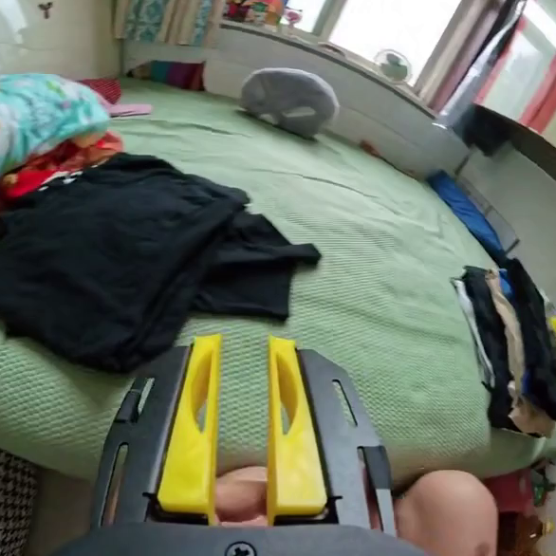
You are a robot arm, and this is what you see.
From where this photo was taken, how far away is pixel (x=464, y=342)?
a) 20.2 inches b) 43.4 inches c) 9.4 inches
a) 20.2 inches
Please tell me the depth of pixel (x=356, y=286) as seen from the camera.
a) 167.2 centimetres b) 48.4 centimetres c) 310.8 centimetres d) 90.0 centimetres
b) 48.4 centimetres
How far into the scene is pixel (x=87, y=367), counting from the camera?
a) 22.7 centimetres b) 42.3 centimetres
a) 22.7 centimetres
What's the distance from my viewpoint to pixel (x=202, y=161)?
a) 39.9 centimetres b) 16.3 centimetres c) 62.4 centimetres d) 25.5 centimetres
c) 62.4 centimetres
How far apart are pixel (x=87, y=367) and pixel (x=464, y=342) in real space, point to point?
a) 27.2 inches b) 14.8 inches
a) 27.2 inches
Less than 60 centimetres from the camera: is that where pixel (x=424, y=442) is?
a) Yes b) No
a) Yes
